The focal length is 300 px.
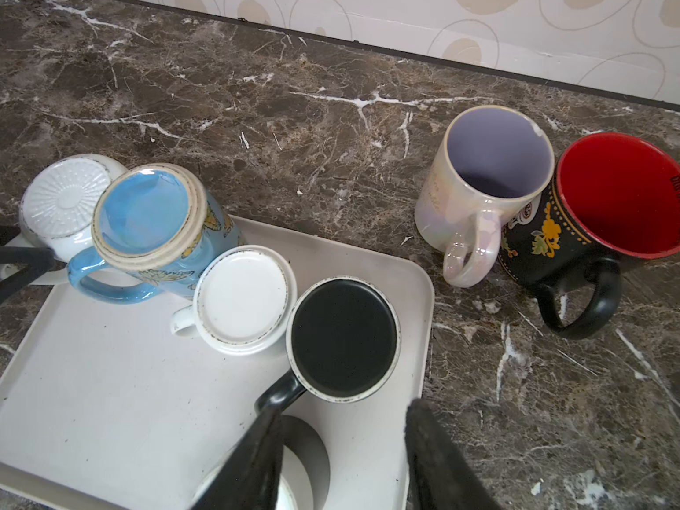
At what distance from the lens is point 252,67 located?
42.0 centimetres

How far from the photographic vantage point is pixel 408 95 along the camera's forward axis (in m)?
0.400

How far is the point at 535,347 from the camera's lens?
0.956 ft

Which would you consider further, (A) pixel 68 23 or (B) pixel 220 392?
(A) pixel 68 23

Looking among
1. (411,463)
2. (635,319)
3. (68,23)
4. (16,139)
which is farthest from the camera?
(68,23)

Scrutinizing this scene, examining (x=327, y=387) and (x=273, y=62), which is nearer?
(x=327, y=387)

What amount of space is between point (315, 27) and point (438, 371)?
0.496 meters

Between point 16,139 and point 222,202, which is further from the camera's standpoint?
point 16,139

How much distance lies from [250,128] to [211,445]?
1.103 feet

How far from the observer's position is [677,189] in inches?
8.92

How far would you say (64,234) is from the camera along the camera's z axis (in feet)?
0.790

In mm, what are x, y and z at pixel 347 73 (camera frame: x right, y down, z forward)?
(10, -241, 414)

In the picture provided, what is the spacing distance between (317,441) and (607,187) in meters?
0.343

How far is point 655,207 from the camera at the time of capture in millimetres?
242

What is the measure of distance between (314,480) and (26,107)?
0.564 meters

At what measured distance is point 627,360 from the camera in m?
0.285

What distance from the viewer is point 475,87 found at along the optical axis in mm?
402

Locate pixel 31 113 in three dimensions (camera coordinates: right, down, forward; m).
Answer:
(-0.416, -0.179, 0.401)

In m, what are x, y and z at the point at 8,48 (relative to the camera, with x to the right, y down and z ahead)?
(-0.493, -0.289, 0.442)

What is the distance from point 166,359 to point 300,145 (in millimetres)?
269

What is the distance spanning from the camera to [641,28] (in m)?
0.353

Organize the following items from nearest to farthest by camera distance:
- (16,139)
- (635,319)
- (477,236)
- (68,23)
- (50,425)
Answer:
(477,236)
(50,425)
(635,319)
(16,139)
(68,23)

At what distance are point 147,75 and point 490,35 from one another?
0.489m
